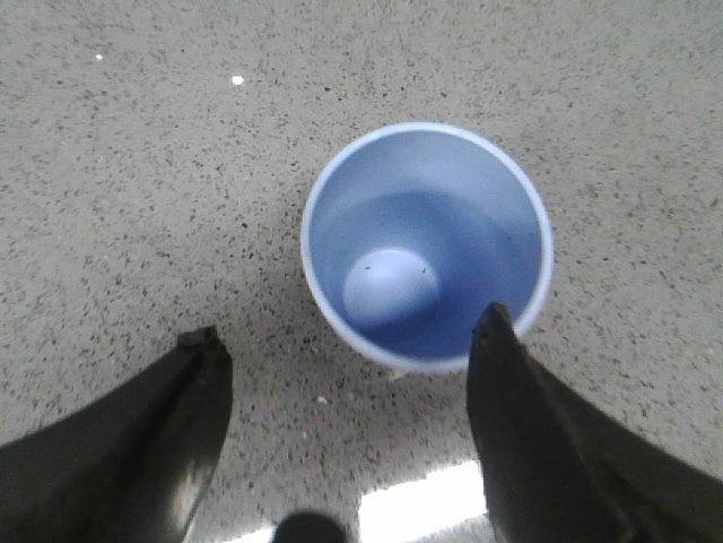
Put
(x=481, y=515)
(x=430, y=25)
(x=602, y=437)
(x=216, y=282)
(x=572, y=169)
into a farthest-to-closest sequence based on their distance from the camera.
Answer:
(x=430, y=25), (x=572, y=169), (x=216, y=282), (x=481, y=515), (x=602, y=437)

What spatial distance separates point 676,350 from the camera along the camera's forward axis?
0.886ft

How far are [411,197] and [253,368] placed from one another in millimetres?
111

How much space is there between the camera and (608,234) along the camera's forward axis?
28.6 centimetres

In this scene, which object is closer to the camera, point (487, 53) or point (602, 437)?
point (602, 437)

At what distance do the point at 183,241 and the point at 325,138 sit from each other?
0.091 m

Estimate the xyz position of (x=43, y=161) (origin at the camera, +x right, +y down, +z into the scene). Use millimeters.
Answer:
(-162, -43, 284)

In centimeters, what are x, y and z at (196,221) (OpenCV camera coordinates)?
(-8.4, -1.3, 27.9)

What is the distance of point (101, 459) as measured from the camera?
6.9 centimetres

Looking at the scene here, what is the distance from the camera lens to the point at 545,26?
0.322 metres

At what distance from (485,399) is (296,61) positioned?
0.812 feet

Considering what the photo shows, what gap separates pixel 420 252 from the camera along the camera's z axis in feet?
0.900

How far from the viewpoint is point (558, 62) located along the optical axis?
12.41 inches

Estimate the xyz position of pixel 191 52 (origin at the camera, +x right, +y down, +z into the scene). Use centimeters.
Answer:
(-9.4, -10.6, 30.6)

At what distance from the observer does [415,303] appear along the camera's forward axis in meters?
0.272

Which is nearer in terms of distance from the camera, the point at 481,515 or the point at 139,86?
the point at 481,515

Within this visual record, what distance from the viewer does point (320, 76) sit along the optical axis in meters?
0.306

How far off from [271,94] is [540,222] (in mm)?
182

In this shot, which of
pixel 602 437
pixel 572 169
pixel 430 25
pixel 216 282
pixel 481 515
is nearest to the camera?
pixel 602 437

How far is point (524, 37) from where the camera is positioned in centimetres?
31.9

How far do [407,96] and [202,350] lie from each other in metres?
0.234

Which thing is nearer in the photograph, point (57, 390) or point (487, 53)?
point (57, 390)

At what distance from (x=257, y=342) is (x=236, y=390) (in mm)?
24
